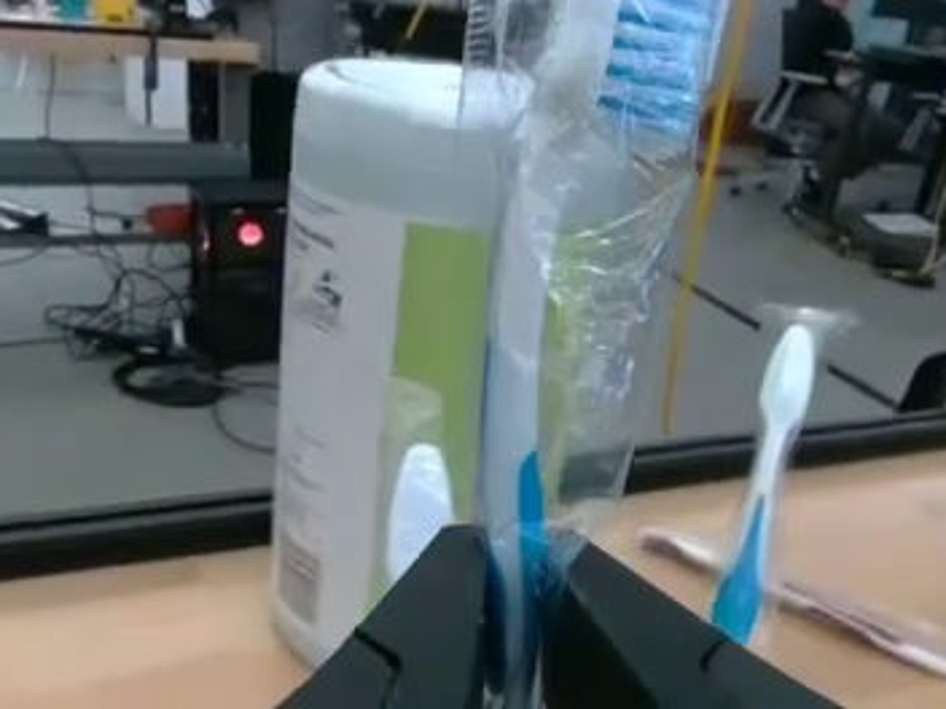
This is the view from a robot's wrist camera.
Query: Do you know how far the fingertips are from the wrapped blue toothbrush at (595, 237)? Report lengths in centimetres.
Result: about 4.1 cm
